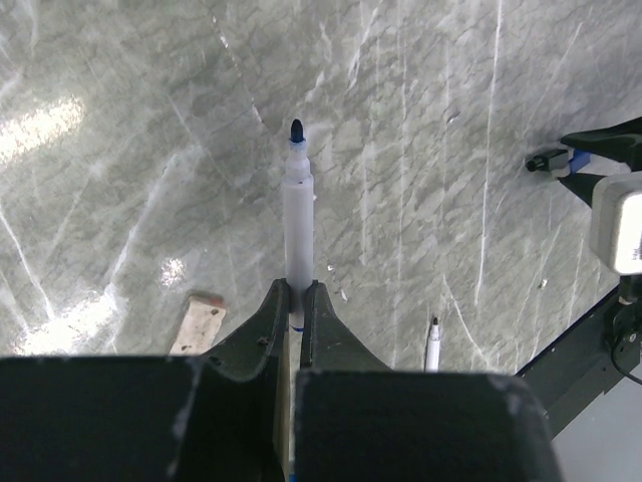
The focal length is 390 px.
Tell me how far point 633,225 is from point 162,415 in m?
0.20

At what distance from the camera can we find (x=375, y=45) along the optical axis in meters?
0.23

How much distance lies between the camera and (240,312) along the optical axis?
0.23 meters

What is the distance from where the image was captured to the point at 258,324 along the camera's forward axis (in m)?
0.10

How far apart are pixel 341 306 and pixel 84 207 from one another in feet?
0.53

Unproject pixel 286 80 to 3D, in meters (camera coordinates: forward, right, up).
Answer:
(0.209, -0.018, 0.087)

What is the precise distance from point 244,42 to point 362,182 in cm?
10.3

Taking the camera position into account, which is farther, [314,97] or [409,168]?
[409,168]

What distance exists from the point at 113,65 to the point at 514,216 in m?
0.29

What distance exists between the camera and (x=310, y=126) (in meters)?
0.22

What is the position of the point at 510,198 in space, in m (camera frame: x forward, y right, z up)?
(0.304, 0.148, 0.035)

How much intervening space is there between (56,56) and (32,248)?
0.09m

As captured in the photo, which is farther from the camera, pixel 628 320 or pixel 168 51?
pixel 628 320

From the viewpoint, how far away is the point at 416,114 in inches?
9.81

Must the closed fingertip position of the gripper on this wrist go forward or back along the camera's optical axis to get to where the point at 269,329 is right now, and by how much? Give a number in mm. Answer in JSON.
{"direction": "back", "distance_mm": 55}

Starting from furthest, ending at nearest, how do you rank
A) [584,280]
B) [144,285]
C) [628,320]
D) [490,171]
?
[628,320] > [584,280] > [490,171] > [144,285]

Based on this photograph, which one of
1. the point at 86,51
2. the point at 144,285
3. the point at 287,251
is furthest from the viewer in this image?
the point at 144,285

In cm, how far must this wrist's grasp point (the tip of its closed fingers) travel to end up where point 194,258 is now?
9.0

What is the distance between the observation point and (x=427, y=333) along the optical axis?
1.001ft

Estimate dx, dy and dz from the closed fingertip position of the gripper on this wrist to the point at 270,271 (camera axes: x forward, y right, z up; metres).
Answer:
(0.085, -0.023, 0.001)

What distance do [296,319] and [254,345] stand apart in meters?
0.02

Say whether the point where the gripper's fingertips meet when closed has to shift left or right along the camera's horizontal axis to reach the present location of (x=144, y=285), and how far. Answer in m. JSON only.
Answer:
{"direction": "left", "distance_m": 0.086}

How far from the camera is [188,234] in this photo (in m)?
0.21

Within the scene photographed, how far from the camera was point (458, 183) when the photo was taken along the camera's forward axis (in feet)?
0.91

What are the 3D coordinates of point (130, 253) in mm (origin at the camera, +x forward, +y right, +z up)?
(199, -96, -5)

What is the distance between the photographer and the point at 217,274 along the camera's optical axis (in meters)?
0.22
